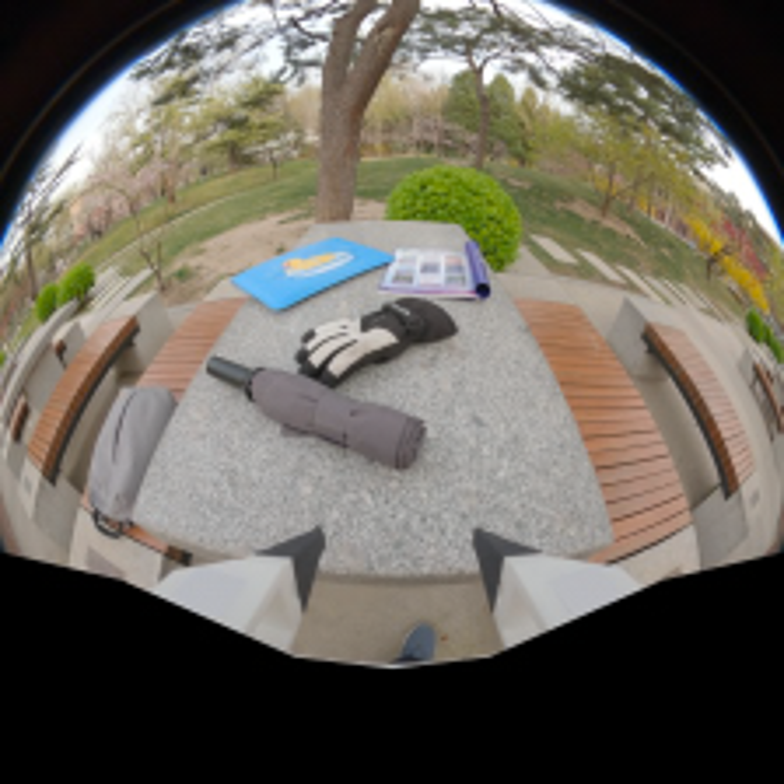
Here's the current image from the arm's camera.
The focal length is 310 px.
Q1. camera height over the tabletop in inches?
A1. 11.2 inches

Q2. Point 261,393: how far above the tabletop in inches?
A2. 1.4 inches

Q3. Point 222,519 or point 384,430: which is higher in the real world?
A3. Point 384,430

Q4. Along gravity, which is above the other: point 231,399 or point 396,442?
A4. Point 396,442

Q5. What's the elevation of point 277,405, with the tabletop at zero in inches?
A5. 1.2 inches

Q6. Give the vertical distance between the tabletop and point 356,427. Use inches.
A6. 1.8 inches

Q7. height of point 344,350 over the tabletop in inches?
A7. 1.6 inches

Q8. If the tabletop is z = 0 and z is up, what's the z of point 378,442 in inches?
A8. 1.7 inches

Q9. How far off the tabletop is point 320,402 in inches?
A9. 1.9 inches

